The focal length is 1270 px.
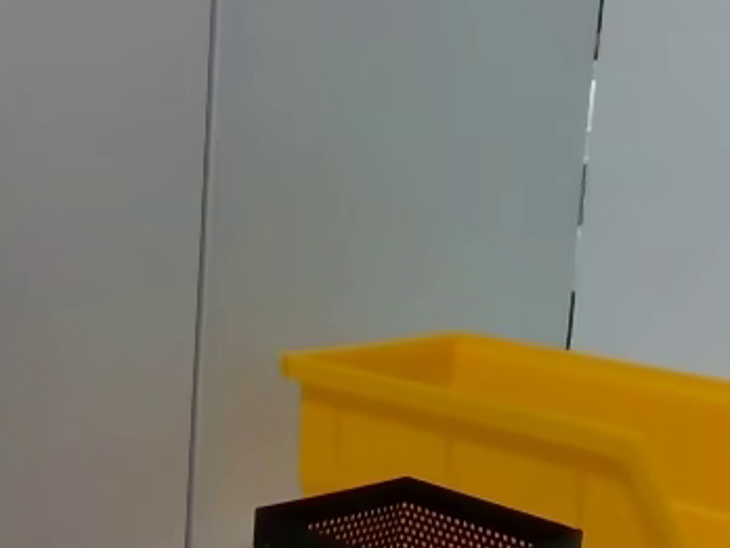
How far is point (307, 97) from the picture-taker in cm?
68.1

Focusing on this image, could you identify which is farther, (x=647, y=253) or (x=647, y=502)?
(x=647, y=253)

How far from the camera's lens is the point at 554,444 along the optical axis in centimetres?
49.8

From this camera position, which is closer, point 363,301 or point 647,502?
point 647,502

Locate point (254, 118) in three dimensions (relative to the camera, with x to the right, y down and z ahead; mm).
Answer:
(-56, -79, 648)

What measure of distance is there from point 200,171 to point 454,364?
172mm

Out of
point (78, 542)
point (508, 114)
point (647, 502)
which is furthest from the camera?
point (508, 114)

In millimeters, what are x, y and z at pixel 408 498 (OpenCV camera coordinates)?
(15, 76, 432)

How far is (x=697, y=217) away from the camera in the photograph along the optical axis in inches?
36.08

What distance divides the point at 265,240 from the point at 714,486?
0.25 meters

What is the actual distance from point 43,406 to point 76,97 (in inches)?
5.34

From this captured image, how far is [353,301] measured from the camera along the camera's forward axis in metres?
0.73

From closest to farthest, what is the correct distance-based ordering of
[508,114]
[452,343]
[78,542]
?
1. [78,542]
2. [452,343]
3. [508,114]

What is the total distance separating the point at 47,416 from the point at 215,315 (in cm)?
11.2

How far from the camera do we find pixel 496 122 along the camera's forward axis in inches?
33.31

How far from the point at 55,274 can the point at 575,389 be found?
0.26m

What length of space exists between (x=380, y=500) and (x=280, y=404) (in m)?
0.27

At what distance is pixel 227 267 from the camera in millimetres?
643

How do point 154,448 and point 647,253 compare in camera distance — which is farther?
point 647,253

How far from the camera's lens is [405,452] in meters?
0.55

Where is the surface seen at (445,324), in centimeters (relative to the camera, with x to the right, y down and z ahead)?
(5.2, 3.2, 82.0)

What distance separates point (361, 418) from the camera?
56.3 centimetres

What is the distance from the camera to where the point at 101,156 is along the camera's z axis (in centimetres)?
56.8
